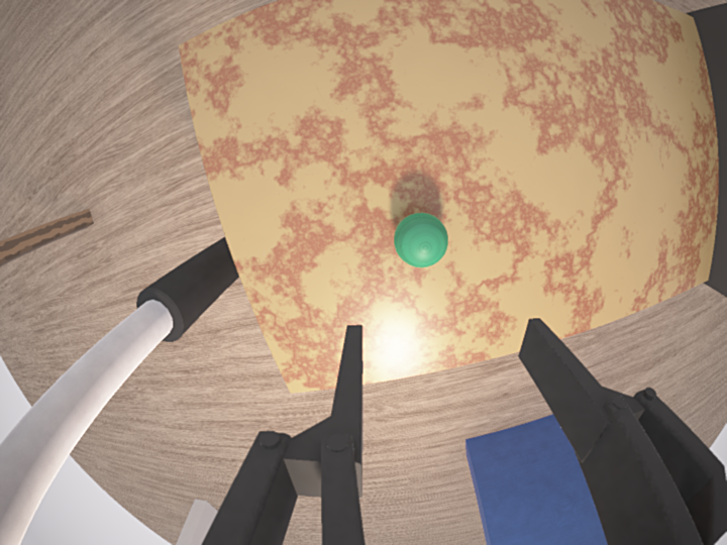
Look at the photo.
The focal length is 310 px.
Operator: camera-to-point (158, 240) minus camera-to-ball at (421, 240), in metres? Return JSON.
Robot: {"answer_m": 0.792}
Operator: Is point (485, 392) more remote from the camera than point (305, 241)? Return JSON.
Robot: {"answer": true}
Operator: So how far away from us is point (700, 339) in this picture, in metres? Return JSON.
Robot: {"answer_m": 1.187}
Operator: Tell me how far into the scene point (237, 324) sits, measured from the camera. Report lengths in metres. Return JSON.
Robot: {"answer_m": 1.199}
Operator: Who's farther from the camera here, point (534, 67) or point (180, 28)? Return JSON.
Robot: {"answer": "point (180, 28)"}
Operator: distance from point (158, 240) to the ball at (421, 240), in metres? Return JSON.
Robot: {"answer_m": 1.206}
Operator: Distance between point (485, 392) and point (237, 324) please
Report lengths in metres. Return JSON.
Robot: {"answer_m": 1.149}
